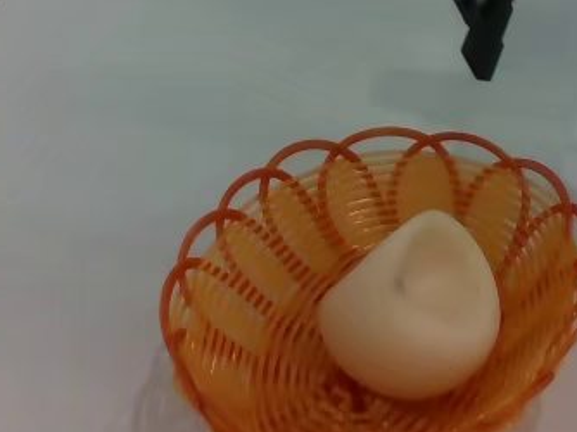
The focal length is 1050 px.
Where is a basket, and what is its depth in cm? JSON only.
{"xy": [289, 230], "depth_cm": 40.3}
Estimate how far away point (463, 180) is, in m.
0.430
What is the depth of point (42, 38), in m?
0.642
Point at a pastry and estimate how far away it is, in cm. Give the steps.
Pixel: (413, 304)
Opposite edges: (354, 377), (483, 255)
Apparent span = √((483 − 354)² + (377 − 255)²) = 178 px
True span ≈ 6.2 cm
Depth = focal length × true span ÷ apparent span = 1050 × 6.2 ÷ 178 = 36.6 cm
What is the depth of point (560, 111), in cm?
56.1
